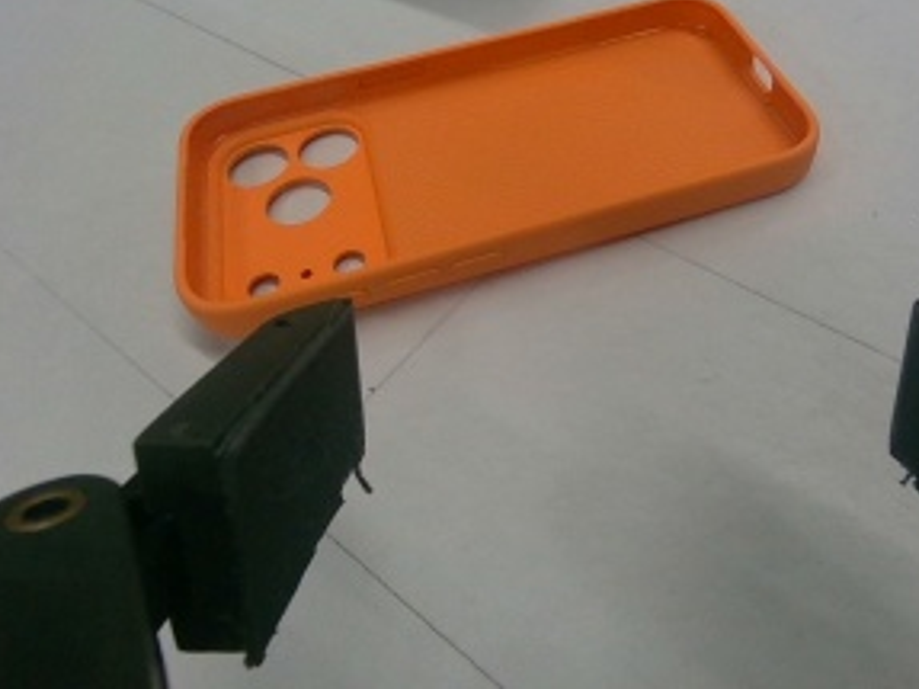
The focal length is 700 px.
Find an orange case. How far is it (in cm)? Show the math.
Pixel: (542, 139)
Opposite edges: (177, 229), (788, 86)
Size in the image = sqrt((788 - 177)**2 + (229 - 86)**2) = 628 px
Real size ~ 15.7 cm
Depth = focal length * real size / size in the image = 700 * 15.7 / 628 = 17.5 cm
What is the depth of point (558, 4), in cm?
22.5
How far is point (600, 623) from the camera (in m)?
0.117
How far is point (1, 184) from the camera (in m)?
0.198
